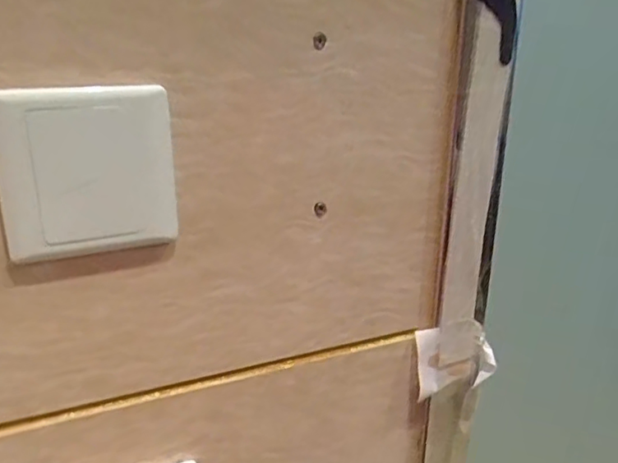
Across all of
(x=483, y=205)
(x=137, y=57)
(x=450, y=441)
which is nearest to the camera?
(x=137, y=57)

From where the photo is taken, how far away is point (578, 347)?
40.81 inches

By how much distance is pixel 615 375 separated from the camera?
1.050 m

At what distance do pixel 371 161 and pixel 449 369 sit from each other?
0.577ft

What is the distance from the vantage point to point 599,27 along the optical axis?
0.509 m

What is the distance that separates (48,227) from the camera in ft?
0.951

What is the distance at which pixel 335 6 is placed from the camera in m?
0.327

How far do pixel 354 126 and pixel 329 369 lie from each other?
166mm

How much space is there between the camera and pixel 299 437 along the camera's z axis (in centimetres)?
41.0

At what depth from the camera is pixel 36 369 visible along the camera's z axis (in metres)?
0.311

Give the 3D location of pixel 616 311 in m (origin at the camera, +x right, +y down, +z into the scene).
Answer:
(0.523, 0.136, 0.991)

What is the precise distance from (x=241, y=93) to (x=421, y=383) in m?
0.255

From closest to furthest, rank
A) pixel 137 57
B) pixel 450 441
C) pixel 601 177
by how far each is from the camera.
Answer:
pixel 137 57, pixel 450 441, pixel 601 177

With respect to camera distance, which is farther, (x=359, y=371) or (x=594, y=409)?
(x=594, y=409)

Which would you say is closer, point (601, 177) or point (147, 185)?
point (147, 185)

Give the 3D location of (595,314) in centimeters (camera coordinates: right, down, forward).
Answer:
(49.0, 14.3, 99.8)

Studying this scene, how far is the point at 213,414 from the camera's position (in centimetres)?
36.9

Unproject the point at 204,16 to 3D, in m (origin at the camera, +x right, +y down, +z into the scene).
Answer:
(-0.054, -0.110, 0.300)

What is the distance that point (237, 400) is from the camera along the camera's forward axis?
1.229 ft

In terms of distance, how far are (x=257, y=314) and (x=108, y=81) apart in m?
0.161

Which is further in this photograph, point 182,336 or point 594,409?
point 594,409

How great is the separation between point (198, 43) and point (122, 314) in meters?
0.152

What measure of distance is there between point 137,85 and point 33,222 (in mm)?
85
